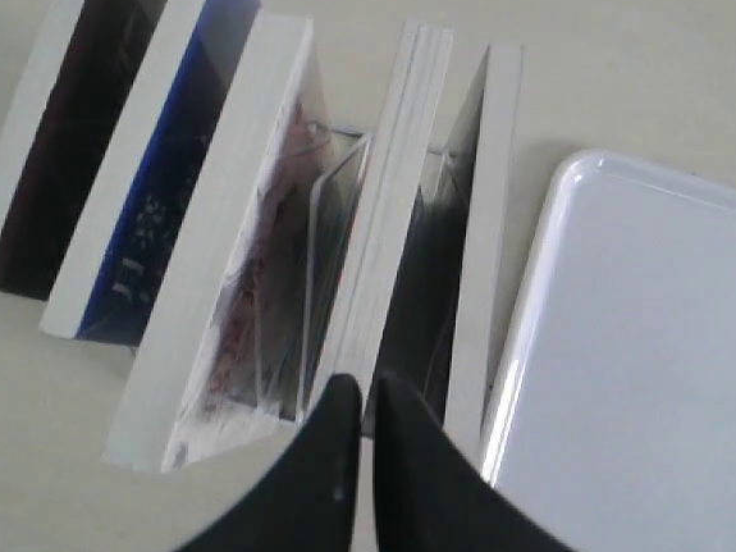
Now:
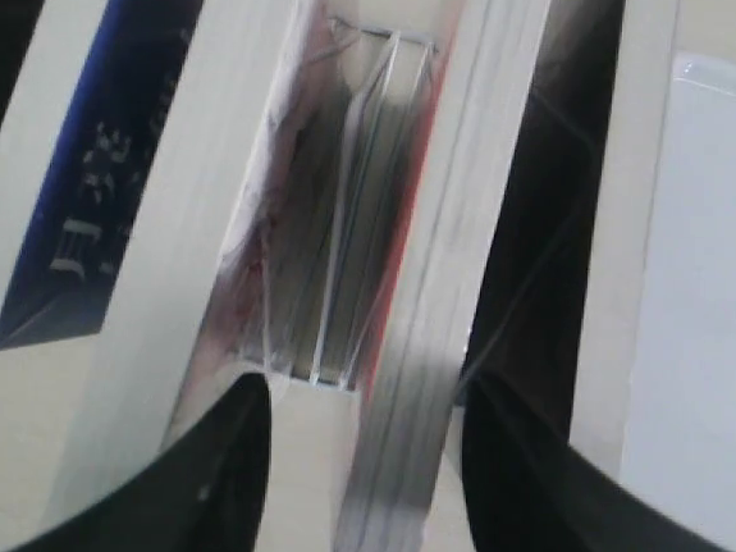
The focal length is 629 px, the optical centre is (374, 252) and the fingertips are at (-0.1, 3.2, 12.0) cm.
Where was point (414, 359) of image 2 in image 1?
[344, 357]
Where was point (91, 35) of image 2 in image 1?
[148, 137]
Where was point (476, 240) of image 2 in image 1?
[389, 262]
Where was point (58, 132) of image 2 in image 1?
[124, 198]
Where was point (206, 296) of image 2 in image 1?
[215, 300]
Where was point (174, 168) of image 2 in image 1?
[197, 217]
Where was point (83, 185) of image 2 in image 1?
[136, 235]
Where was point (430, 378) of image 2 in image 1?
[355, 371]
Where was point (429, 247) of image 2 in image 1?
[358, 272]
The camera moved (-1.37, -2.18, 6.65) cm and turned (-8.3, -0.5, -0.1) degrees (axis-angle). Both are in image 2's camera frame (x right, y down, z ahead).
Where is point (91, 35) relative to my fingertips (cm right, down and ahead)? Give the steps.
In image 1: (148, 137)
Lens distortion: small
Without the rotation = (148, 137) rotated by (8.3, 0.5, 0.1) degrees = (146, 40)
Disparity in x = 146 - 91 = 55 px
Pixels from centre = 146 - 374 = -228 px
Depth = (focal length × move right - pixels from centre × move ahead) / disparity = (629 × (-1.37) - (-228) × 6.65) / 55 = (-861.73 - (-1516.2)) / 55 = 654.47 / 55 = 11.9 cm
Right of the camera = (x - centre x) × depth / focal length = (91 - 374) × 11.9 / 629 = -5.4 cm
Down from the camera = (y - centre y) × depth / focal length = (35 - 252) × 11.9 / 629 = -4.1 cm
From the fingertips = (right, down, depth) - fingertips = (-5.4, -4.1, 11.9) - (-0.1, 3.2, 12.0) = (-5.3, -7.3, -0.1) cm
Between the fingers? no
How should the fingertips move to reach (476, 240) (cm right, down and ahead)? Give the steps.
In image 1: (389, 262)
Lens distortion: small
Without the rotation = (389, 262) rotated by (8.3, 0.5, 0.1) degrees = (395, 170)
Disparity in x = 395 - 476 = -81 px
Pixels from centre = 395 - 374 = 21 px
Depth = (focal length × move right - pixels from centre × move ahead) / disparity = (629 × (-1.37) - 21 × 6.65) / (-81) = (-861.73 - 139.65) / (-81) = -1001.38 / (-81) = 12.4 cm
Right of the camera = (x - centre x) × depth / focal length = (476 - 374) × 12.4 / 629 = 2.0 cm
Down from the camera = (y - centre y) × depth / focal length = (240 - 252) × 12.4 / 629 = -0.2 cm
From the fingertips = (right, down, depth) - fingertips = (2.0, -0.2, 12.4) - (-0.1, 3.2, 12.0) = (2.1, -3.4, 0.4) cm
Between the fingers? no
